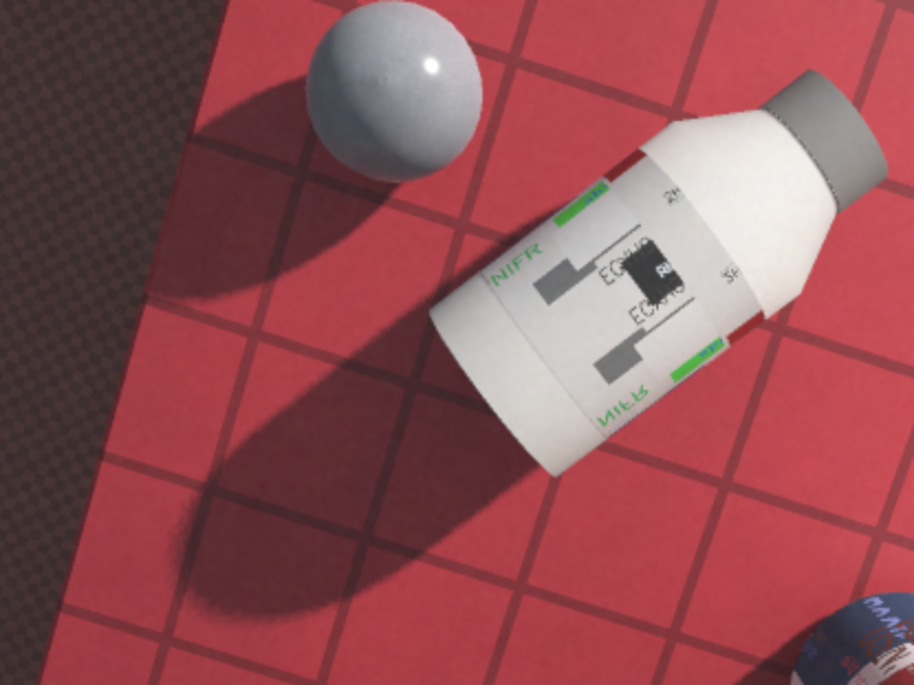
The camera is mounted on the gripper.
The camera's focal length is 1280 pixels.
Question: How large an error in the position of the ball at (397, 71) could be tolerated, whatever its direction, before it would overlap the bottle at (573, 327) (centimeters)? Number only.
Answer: 2.4

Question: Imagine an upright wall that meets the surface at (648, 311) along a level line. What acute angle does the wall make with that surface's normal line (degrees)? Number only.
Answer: 12

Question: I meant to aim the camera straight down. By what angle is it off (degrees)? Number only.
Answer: 5

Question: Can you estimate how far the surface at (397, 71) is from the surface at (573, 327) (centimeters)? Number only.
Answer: 6.6

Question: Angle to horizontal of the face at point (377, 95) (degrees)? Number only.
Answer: 10

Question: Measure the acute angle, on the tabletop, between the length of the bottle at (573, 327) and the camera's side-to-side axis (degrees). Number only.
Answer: 38

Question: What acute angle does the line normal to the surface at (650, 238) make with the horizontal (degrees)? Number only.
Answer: 73

